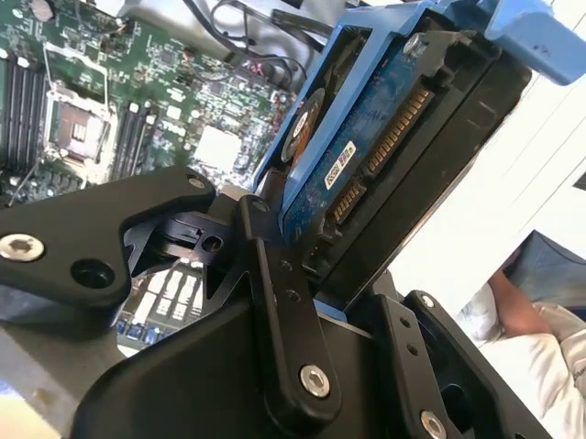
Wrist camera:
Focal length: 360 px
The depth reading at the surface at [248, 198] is 11.8 cm.
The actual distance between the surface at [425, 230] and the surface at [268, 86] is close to 31.2 cm.
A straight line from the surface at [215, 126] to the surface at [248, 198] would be 34.2 cm long.
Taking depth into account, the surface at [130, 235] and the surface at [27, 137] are 46.1 cm apart.
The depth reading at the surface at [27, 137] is 43.6 cm.
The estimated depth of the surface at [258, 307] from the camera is 8.0 cm.
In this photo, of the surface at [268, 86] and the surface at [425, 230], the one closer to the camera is the surface at [268, 86].
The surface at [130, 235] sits 8.9 cm from the camera.
